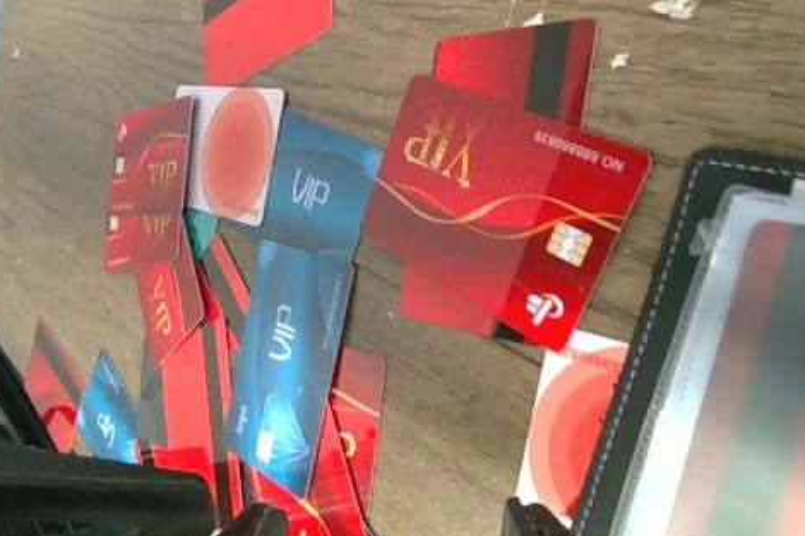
Q1. From this photo, how wide is the red VIP card at [502, 197] (inches)?
A1. 2.1

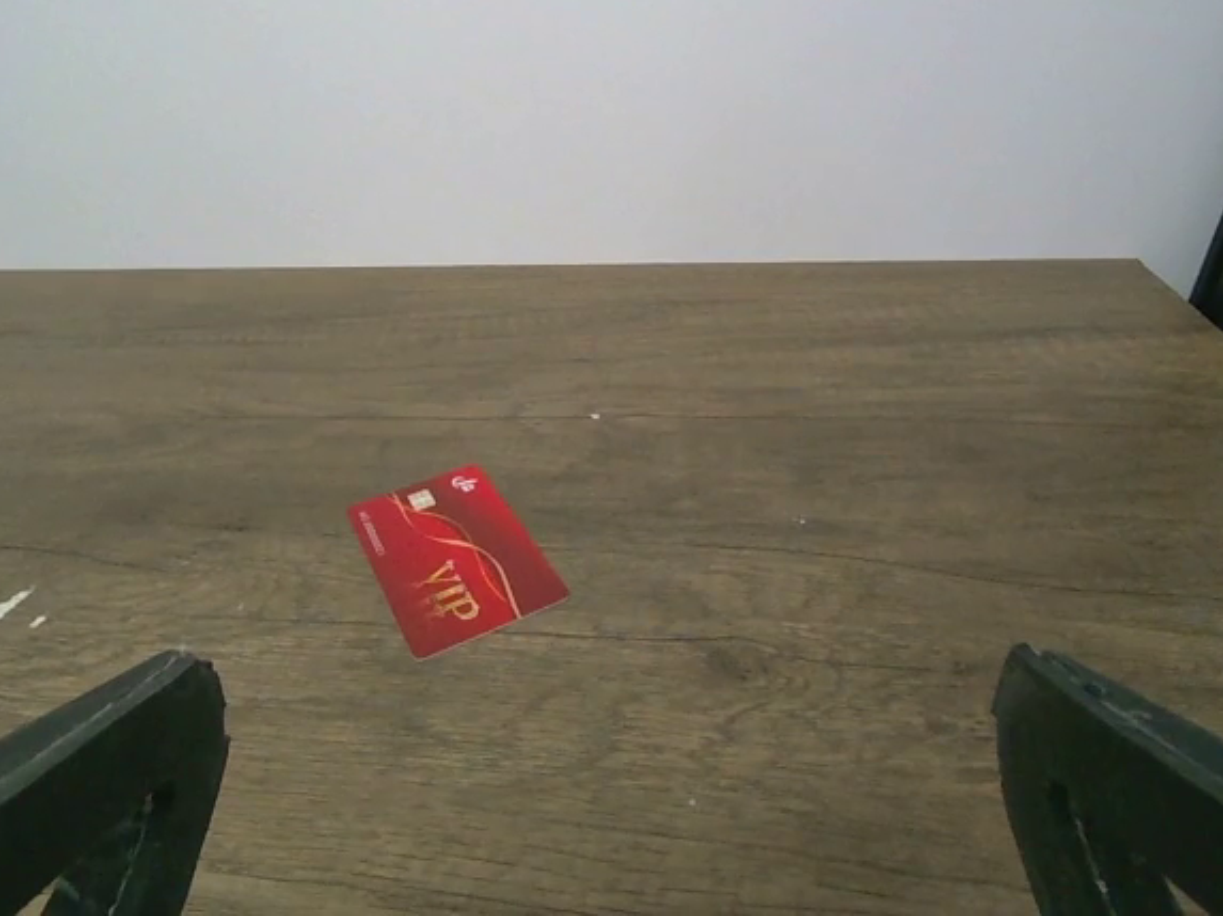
Q2. From this photo, how wide is the red VIP credit card at [462, 573] (inches)?
A2. 2.1

